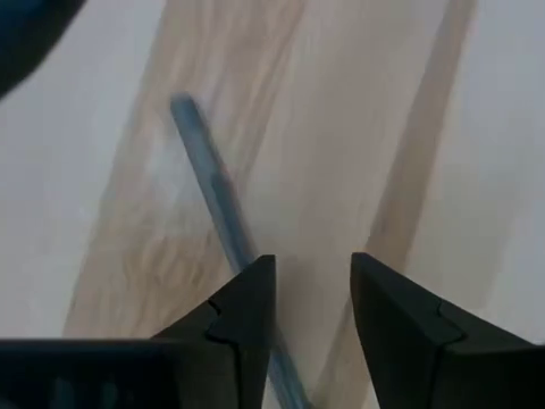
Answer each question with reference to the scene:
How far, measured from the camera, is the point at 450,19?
0.121 metres

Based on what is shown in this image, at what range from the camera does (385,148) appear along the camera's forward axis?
0.403ft

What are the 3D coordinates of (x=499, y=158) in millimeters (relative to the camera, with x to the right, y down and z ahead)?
(76, -15, 120)

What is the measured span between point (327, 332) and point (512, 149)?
0.287 feet

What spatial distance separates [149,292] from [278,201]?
5.5 centimetres

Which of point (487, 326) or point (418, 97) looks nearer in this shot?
point (487, 326)

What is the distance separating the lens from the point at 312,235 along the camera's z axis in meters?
0.125

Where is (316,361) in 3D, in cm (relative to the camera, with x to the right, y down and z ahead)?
(1.5, 5.4, 12.5)

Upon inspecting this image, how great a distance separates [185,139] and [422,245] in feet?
0.290

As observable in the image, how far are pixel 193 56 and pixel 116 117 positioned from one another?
0.034m

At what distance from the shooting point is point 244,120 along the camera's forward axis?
0.126 metres

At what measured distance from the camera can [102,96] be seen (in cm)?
12.9

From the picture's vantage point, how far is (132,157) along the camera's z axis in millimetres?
129

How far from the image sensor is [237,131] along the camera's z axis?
0.126 metres

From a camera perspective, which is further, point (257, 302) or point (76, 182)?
point (76, 182)

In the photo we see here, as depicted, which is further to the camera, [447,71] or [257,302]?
[447,71]

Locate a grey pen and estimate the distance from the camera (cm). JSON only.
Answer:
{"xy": [209, 186], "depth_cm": 12.7}

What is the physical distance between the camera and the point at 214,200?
0.127 metres
